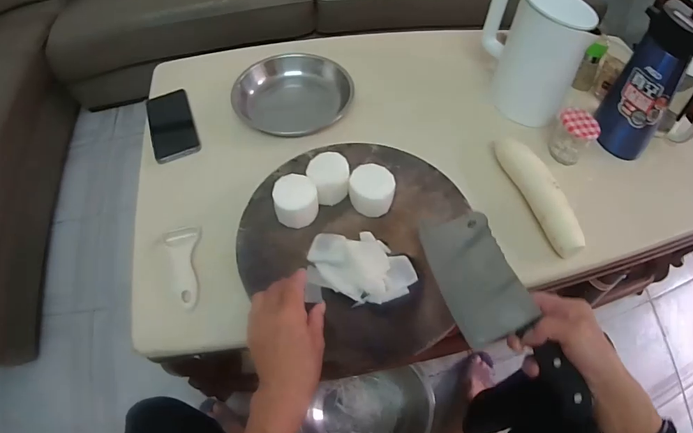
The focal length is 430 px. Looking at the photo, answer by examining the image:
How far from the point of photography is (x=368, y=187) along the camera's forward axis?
20.84 inches

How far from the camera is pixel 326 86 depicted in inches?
27.75

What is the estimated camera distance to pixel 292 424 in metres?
0.36

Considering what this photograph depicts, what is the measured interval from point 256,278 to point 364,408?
550 millimetres

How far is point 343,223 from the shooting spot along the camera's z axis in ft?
1.81

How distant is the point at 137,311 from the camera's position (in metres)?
0.51

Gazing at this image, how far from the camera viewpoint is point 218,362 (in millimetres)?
747

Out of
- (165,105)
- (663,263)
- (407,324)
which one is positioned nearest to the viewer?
(407,324)

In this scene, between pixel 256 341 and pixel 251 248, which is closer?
pixel 256 341

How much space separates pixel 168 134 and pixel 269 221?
276 millimetres

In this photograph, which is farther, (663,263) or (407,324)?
(663,263)

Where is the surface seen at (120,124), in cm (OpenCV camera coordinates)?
(-81.2, -32.9, 136.8)

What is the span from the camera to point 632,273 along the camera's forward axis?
0.89 m

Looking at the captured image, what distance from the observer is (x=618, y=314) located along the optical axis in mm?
1065

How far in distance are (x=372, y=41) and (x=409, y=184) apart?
0.42 metres

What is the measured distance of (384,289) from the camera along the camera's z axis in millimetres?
495

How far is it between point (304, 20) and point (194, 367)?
3.338 ft

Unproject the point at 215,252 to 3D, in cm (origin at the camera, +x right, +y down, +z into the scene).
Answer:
(-17.4, 4.8, 55.7)

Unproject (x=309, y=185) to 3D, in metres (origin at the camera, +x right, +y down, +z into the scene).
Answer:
(-0.045, -0.039, 0.532)

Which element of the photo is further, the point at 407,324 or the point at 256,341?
the point at 407,324

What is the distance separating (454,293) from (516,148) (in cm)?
31.6

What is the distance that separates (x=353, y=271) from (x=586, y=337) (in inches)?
10.77

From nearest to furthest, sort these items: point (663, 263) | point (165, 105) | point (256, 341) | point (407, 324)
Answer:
point (256, 341), point (407, 324), point (165, 105), point (663, 263)
